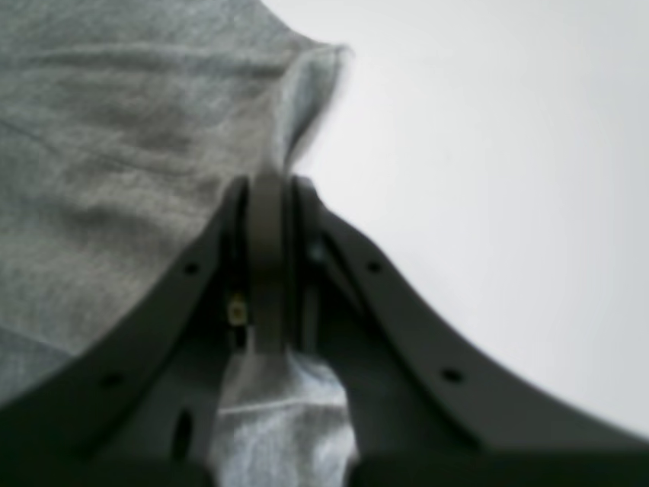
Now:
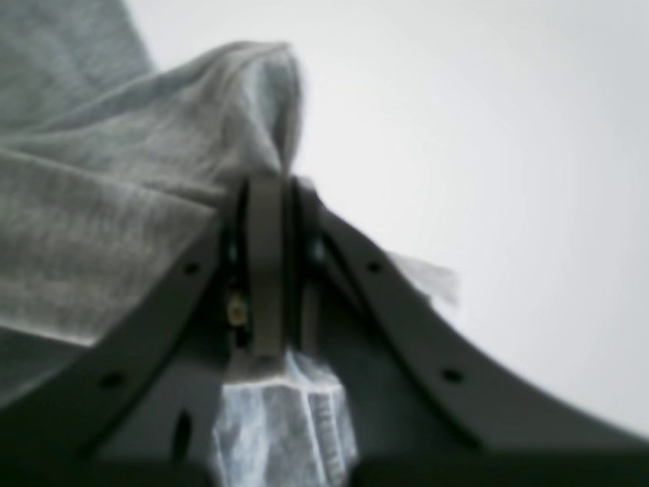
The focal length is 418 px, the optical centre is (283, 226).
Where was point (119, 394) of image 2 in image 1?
on the gripper
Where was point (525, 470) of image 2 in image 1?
on the gripper
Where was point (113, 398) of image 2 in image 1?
on the gripper
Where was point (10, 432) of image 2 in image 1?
on the gripper
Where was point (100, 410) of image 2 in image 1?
on the gripper
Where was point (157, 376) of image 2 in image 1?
on the gripper
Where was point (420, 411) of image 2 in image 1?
on the gripper
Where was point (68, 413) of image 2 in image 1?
on the gripper
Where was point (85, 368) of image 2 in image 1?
on the gripper
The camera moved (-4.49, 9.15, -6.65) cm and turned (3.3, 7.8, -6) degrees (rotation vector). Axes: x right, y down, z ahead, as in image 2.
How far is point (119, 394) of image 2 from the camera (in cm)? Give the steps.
Same point in image 1: it moves with the camera, so can't triangulate
Depth by eye ~ 5.6 cm
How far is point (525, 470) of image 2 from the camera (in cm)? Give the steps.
Same point in image 1: it moves with the camera, so can't triangulate
Depth by eye ~ 4.0 cm
